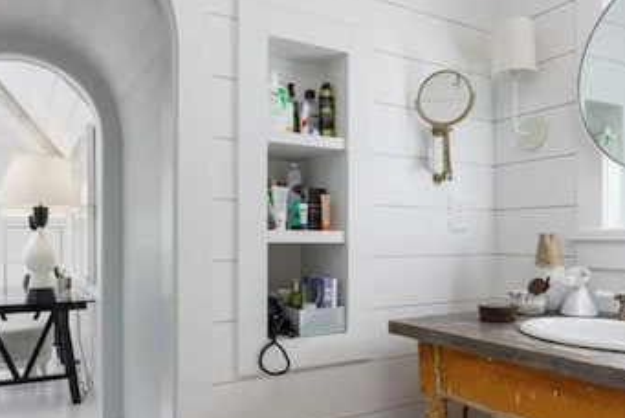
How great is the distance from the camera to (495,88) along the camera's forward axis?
224 centimetres

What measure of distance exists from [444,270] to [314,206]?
0.59 meters

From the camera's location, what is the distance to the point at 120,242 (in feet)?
10.3

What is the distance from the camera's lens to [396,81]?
2004 mm

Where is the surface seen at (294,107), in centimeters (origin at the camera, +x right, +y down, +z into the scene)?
(-6, -34, 187)

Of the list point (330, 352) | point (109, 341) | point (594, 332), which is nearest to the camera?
point (594, 332)

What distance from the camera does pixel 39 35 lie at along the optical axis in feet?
9.52

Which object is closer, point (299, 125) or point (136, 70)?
point (299, 125)

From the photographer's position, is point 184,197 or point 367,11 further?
point 367,11

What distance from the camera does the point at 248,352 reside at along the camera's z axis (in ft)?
5.43

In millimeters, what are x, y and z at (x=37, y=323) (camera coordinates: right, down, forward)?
(-2086, 879, 4158)

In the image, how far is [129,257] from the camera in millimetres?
2950

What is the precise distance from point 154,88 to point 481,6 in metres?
1.37

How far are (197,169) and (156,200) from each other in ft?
2.35

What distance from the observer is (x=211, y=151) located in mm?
1634

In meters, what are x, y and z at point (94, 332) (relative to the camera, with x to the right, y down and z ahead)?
(-1.47, 0.84, 3.69)

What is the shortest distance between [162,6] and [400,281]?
46.8 inches

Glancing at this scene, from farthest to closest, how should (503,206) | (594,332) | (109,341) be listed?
(109,341) → (503,206) → (594,332)

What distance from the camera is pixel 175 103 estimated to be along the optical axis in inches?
63.2

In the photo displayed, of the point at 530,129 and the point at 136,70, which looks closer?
the point at 530,129

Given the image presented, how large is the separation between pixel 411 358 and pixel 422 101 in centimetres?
95

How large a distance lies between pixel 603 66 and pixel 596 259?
0.65 m

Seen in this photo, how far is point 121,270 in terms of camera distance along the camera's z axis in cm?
315
